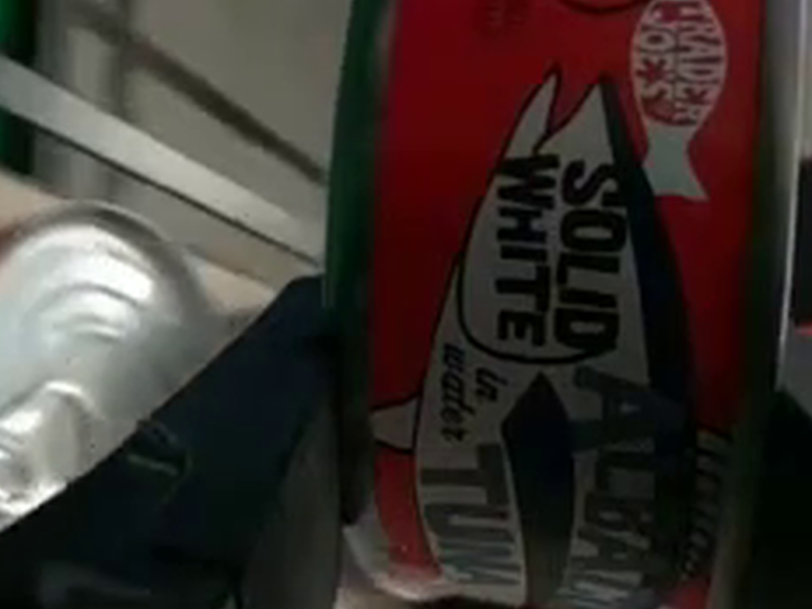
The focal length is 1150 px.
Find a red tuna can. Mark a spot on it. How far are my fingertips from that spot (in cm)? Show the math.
Where the fingertips would meet: pixel (535, 339), depth ≈ 10.9 cm
Red tuna can: pixel (554, 190), depth ≈ 8.1 cm
Ahead = object depth - fingertip depth = 8.1 - 10.9 = -2.8 cm
Right of the fingertips ≈ -0.1 cm
Down from the fingertips ≈ -1.5 cm
Total distance = √(ahead² + right² + down²) = √((-2.8)² + (-0.1)² + (-1.5)²) = 3.2 cm
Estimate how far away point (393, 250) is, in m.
0.08
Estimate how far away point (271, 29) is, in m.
2.62
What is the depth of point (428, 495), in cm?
8.9
